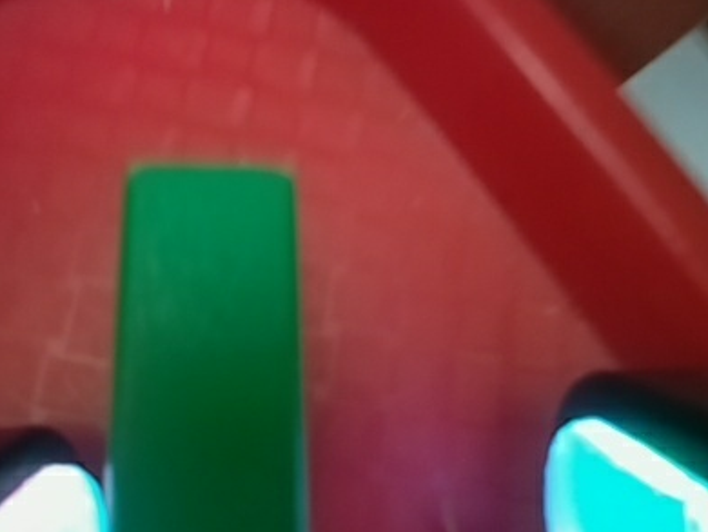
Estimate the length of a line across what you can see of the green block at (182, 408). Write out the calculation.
Actual size ≈ 1.5 cm
Endpoints: (115, 408), (302, 408)
Apparent size = 302 − 115 = 187 px
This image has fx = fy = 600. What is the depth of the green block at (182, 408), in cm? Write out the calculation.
Depth = focal length × actual size / apparent size = 600 × 1.5 / 187 = 4.8 cm
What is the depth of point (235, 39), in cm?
9.0
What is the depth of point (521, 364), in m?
0.082
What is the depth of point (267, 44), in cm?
9.0
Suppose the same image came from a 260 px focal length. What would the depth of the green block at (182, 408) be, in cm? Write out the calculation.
Depth = focal length × actual size / apparent size = 260 × 1.5 / 187 = 2.1 cm
